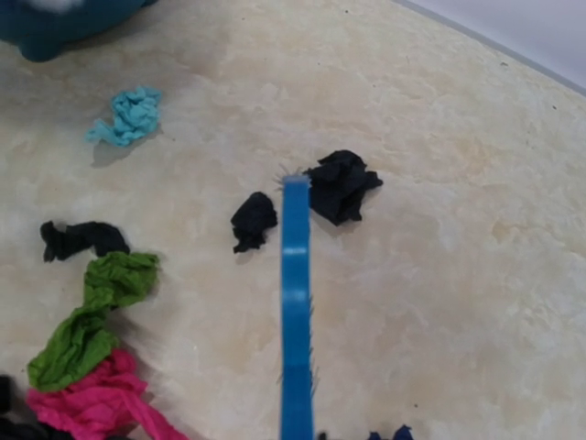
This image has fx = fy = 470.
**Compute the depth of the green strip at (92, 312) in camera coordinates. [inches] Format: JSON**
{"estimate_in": 9.5}

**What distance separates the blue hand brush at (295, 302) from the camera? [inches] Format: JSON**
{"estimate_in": 4.8}

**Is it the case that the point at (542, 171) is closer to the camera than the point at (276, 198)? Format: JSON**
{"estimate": false}

